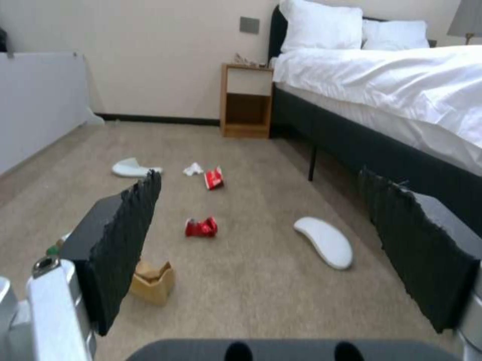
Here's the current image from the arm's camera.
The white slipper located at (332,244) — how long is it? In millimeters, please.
I'd say 234 mm.

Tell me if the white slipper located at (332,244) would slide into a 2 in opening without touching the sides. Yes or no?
No

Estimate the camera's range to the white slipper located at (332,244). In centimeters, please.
I'd estimate 88.6 cm.

